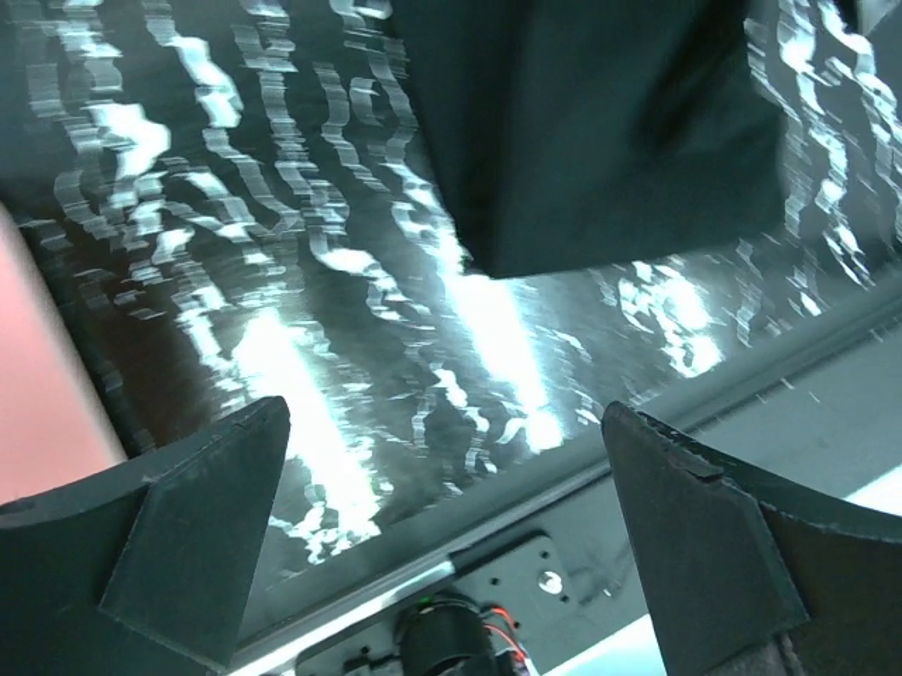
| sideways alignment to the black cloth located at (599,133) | 3.8 inches right |
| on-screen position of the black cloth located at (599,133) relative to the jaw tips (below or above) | above |
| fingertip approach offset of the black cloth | 10.2 inches |
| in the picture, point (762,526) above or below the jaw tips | below |
